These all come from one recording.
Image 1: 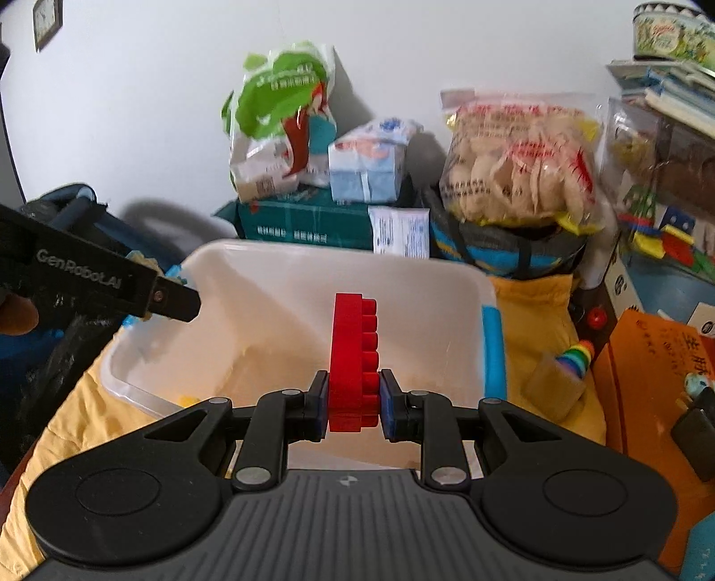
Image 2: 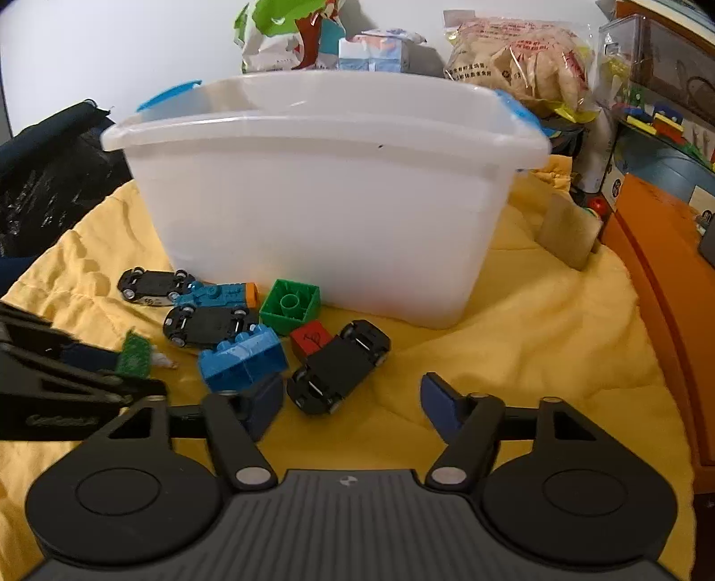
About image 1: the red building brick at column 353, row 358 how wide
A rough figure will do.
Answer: 20 mm
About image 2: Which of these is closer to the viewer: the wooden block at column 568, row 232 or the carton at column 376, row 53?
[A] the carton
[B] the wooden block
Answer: B
